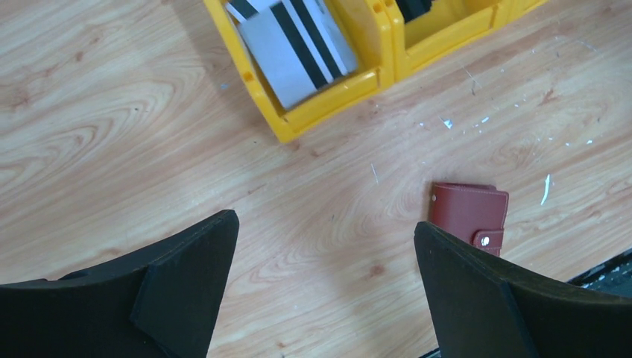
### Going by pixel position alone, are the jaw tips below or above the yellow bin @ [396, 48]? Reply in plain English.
The jaw tips appear below the yellow bin @ [396, 48] in the photo.

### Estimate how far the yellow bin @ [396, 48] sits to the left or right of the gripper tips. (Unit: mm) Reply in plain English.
The left-right offset of the yellow bin @ [396, 48] with respect to the end effector is 57 mm to the right.

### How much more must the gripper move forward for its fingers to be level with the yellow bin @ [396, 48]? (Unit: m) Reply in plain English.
For the fingertips to be even with the yellow bin @ [396, 48], the arm must advance 0.167 m.

